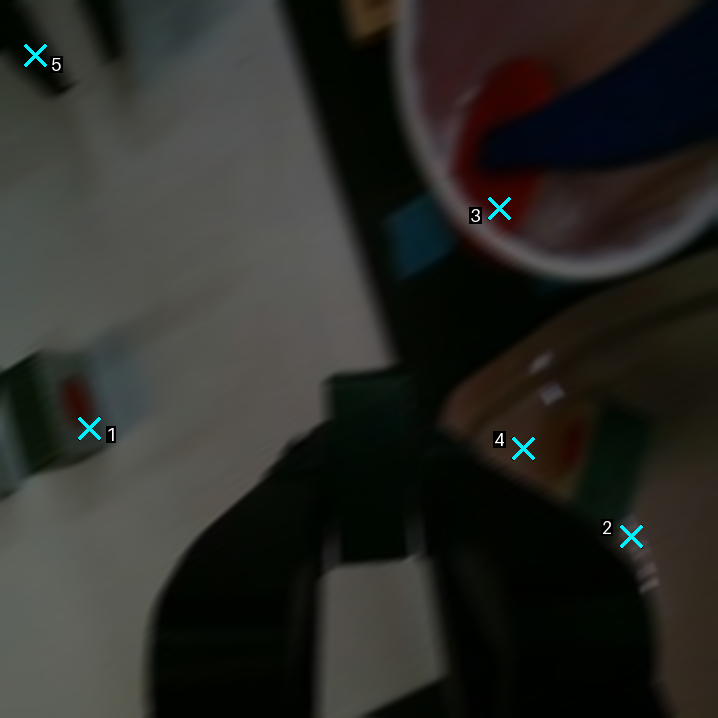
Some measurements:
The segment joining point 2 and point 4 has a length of 5.4 cm.
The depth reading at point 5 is 21.4 cm.
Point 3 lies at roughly 20.2 cm from the camera.
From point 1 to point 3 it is 19.5 cm.
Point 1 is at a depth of 24.2 cm.
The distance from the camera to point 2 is 23.2 cm.
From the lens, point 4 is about 23.8 cm away.
